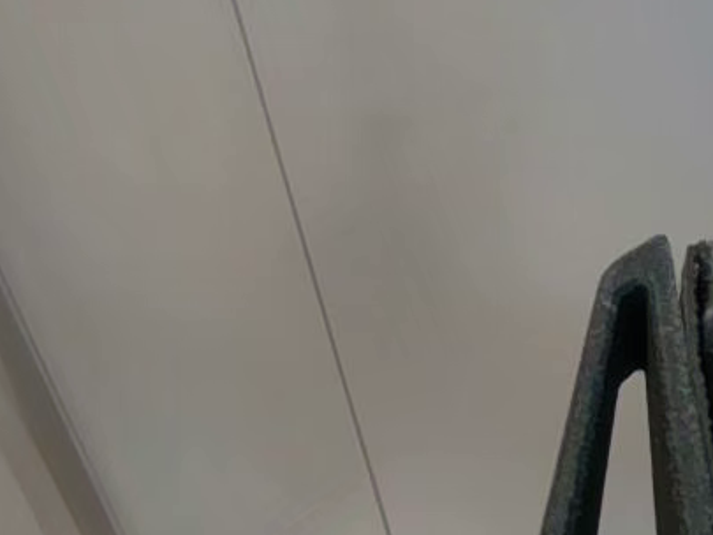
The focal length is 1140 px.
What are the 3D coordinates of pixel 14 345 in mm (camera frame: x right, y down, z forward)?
(-247, 61, 892)

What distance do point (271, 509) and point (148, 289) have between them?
18.4 centimetres

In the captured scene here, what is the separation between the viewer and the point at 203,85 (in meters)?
0.64

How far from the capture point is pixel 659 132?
48.9cm

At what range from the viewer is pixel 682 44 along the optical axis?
0.46 meters

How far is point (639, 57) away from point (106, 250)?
41.5cm

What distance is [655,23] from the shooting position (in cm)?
46.5

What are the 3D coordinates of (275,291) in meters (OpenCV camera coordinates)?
(-0.047, 0.016, 0.698)

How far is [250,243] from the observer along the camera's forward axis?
2.257 feet

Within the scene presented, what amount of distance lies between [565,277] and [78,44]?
31.6 centimetres

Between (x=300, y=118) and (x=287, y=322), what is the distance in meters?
0.14

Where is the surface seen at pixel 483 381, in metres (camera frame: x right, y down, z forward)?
(0.072, 0.066, 0.634)

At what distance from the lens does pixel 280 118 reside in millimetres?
620

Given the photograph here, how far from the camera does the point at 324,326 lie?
0.69 m

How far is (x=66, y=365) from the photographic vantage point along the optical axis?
2.876 ft

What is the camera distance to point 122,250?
0.76m

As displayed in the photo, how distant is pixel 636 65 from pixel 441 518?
0.35 m
